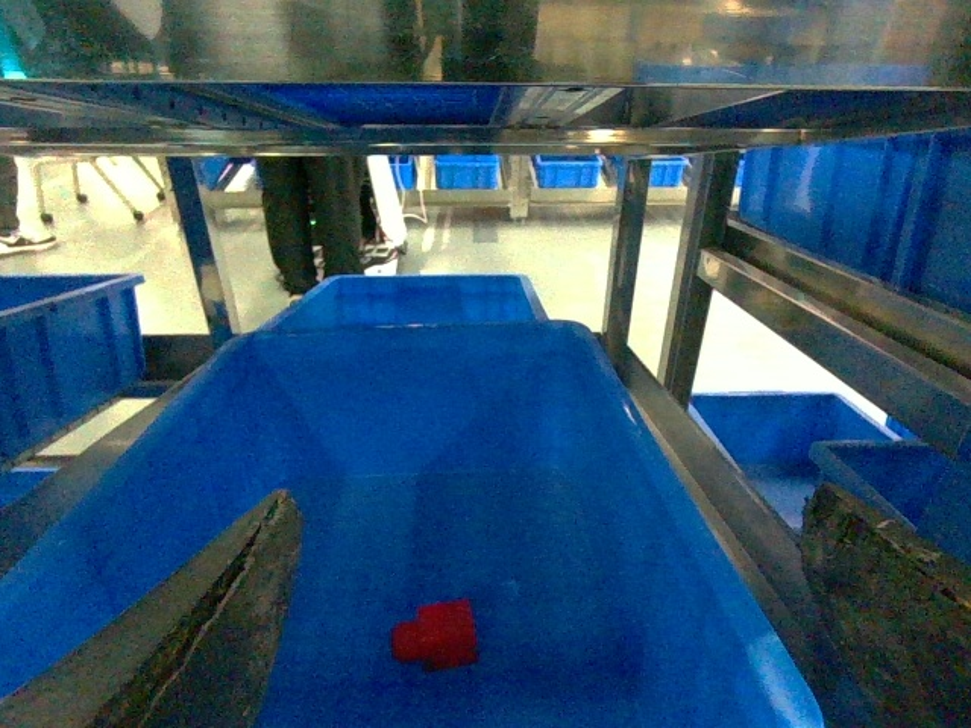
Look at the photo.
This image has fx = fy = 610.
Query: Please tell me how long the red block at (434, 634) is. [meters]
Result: Around 0.059 m.
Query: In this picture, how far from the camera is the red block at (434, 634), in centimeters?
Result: Around 41.1 cm.
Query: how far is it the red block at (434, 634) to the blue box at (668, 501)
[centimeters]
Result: Around 19.2 cm.
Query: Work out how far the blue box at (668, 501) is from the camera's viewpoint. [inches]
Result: Around 12.7 in.
